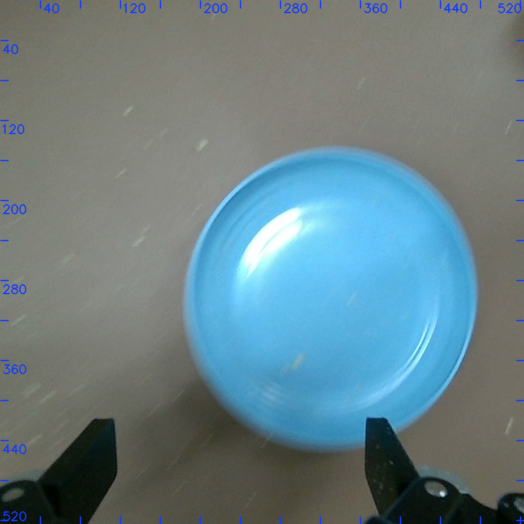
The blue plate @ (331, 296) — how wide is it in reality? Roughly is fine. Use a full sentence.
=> From the image, the width of the blue plate @ (331, 296) is estimated at 21 centimetres.
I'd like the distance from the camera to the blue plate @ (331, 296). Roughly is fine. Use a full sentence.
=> The depth of the blue plate @ (331, 296) is 30 centimetres.
